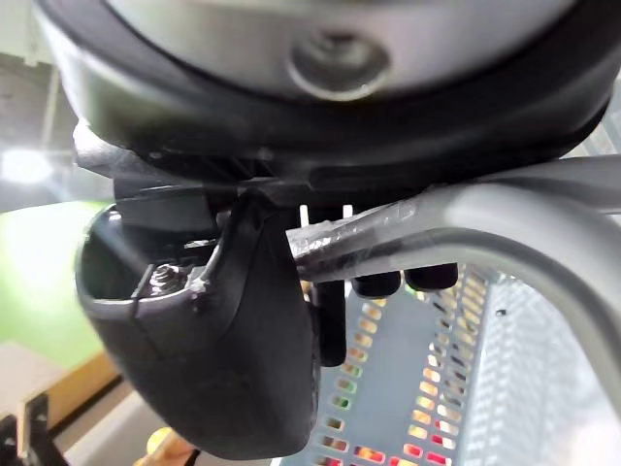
the handle located at [484, 228] distance from pixel [515, 179]: 1.2 cm.
farther item, pixel [468, 352] vs the handle located at [484, 228]: Pixel [468, 352].
proximity winner pixel [455, 382] vs pixel [138, 220]: Pixel [138, 220].
pixel [539, 53] depth: 4.7 cm.
